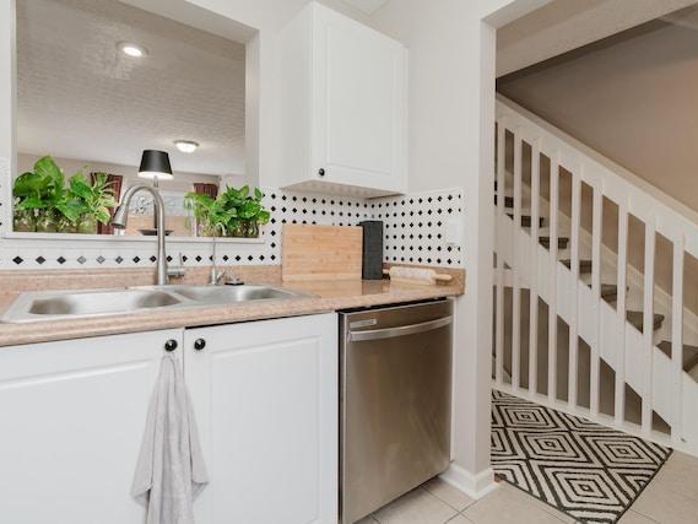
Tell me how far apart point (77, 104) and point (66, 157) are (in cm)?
309

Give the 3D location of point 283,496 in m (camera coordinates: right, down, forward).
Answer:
(-0.21, 0.74, 1.19)

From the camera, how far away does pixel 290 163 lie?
180 centimetres

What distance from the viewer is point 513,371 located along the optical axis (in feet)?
9.07

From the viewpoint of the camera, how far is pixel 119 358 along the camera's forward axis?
0.91 m

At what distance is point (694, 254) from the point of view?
2.06 m

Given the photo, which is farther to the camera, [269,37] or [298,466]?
[269,37]

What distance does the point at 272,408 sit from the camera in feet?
3.78

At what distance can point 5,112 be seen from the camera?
1.32m

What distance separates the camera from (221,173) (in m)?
7.35

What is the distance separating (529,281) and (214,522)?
7.96 ft

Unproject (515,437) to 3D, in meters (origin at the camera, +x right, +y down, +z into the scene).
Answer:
(0.94, 0.99, 2.16)

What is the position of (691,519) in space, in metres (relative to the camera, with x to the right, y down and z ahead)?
(1.33, 1.00, 1.49)

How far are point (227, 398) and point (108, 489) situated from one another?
330 mm

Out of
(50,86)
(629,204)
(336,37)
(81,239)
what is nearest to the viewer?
(81,239)

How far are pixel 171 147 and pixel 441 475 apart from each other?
5.49 metres

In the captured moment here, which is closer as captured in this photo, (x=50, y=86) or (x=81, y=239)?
(x=81, y=239)

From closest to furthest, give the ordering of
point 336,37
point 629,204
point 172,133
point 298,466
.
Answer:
point 298,466 < point 336,37 < point 629,204 < point 172,133

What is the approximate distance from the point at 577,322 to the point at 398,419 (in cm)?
165

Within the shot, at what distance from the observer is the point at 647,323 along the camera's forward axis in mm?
2158

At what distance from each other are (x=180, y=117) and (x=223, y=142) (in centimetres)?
106

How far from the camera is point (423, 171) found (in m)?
1.91

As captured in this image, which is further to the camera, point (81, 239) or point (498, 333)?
point (498, 333)
